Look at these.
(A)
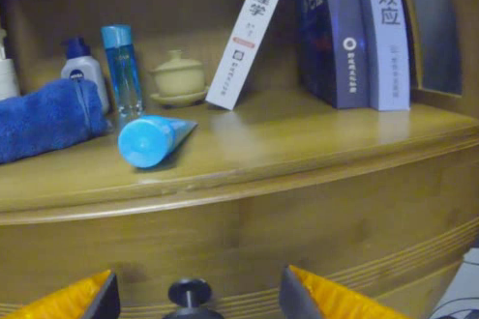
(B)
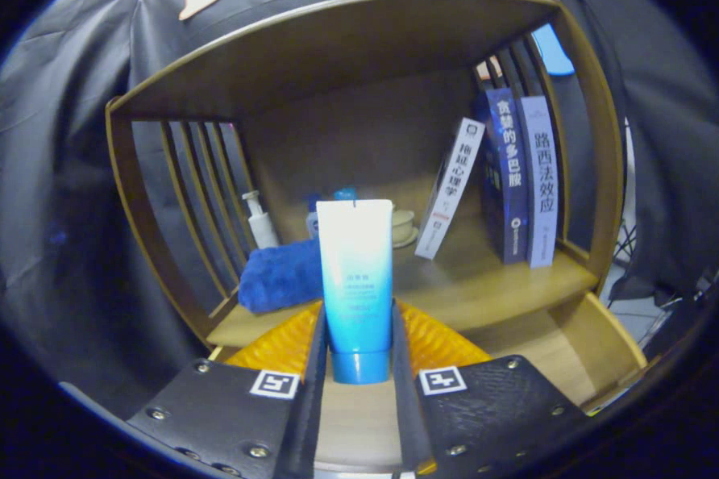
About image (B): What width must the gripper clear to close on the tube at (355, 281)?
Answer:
0.032 metres
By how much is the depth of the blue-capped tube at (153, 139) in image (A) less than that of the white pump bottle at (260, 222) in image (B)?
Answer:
0.309 metres
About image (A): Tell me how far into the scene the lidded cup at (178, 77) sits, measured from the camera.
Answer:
0.390 metres
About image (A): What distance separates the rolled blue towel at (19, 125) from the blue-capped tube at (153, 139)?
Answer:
0.152 metres
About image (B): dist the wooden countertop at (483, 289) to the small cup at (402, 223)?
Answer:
0.202 metres
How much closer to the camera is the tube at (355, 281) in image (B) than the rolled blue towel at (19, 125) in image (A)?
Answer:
0.135 metres
